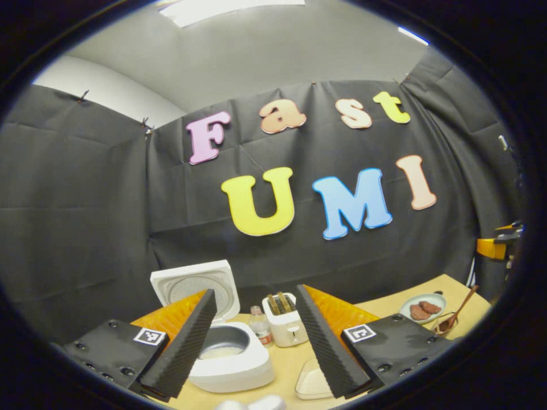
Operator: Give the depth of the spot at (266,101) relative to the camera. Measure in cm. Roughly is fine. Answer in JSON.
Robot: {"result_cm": 96}
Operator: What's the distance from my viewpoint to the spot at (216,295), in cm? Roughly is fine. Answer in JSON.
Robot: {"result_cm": 50}
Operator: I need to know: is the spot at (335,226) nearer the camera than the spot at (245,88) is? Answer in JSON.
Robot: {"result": true}
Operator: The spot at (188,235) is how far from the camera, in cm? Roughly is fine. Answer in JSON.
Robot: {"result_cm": 90}
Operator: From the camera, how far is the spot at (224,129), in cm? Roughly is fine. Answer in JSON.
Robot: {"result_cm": 98}
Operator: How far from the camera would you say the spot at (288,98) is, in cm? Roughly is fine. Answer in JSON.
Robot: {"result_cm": 94}
